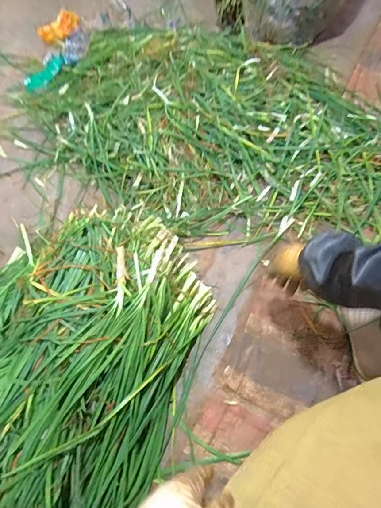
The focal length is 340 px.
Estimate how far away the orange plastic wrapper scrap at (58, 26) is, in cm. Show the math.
Opposite edges: (43, 41), (76, 14)
Physical size ≈ 15.5 cm
Size in the image = √((76 − 43)² + (41 − 14)²) = 43 px
Depth = focal length × physical size / size in the image = 340 × 15.5 / 43 = 122.6 cm
